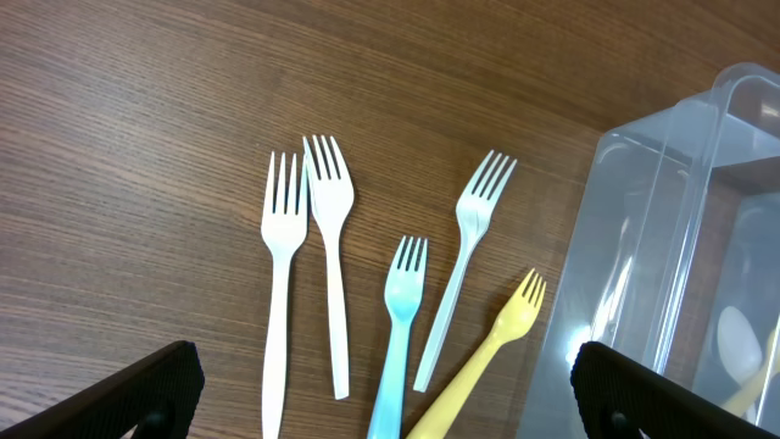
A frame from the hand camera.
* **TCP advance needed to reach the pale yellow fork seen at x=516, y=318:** 0.144m
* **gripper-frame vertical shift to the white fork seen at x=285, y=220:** down by 0.034m
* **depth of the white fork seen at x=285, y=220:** 0.242m
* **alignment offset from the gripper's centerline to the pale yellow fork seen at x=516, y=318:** right by 0.087m and down by 0.108m
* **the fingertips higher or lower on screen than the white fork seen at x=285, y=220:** lower
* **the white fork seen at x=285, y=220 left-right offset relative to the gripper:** left by 0.064m
